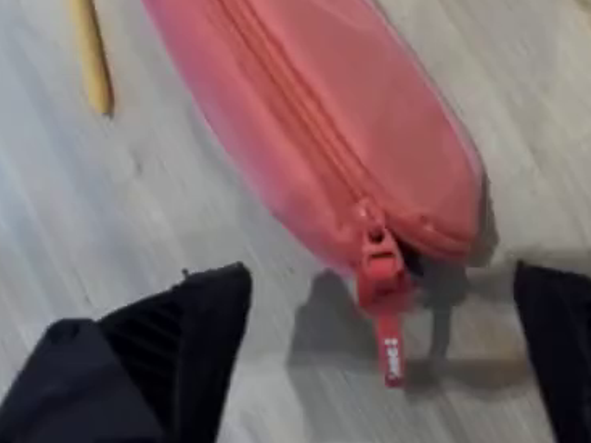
Seen from the camera, the spot at pixel x=490, y=318 lies at a depth of 0.243 m.
Measured from the camera, the closer of the spot at pixel x=572, y=78 and the spot at pixel x=177, y=86 is the spot at pixel x=572, y=78.
Of the spot at pixel x=377, y=285 and the spot at pixel x=157, y=263, the camera is farther from the spot at pixel x=157, y=263.
The distance from the spot at pixel x=177, y=86 to the spot at pixel x=157, y=263 is 0.089 m.
The camera is separated from the spot at pixel x=42, y=276 by 0.337 m.
